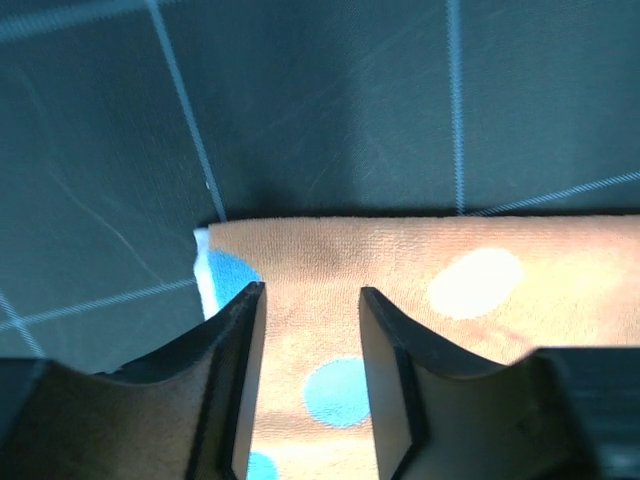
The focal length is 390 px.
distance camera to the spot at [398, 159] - 6.5 inches.
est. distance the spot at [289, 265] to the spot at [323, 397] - 3.3 inches.
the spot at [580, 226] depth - 7.3 inches.
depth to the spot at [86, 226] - 6.4 inches.
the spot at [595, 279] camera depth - 7.8 inches.
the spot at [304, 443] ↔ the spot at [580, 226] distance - 7.3 inches.
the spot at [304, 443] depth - 8.8 inches.
